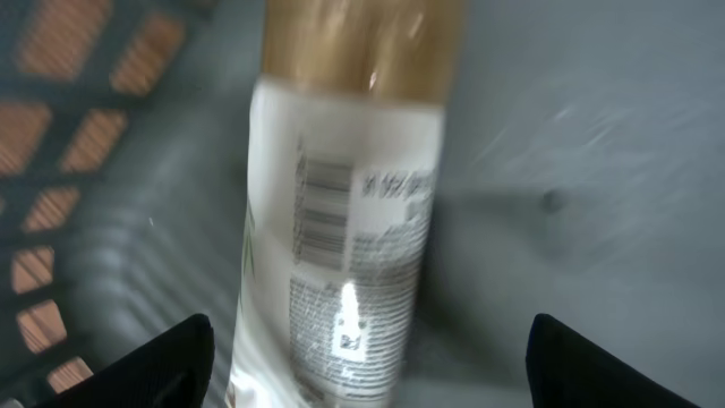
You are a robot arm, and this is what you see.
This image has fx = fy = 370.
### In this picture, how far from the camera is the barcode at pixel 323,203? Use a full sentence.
Relative to the camera, the barcode at pixel 323,203 sits at a depth of 8.0 centimeters.

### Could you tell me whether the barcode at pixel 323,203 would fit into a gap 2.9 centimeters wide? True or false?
true

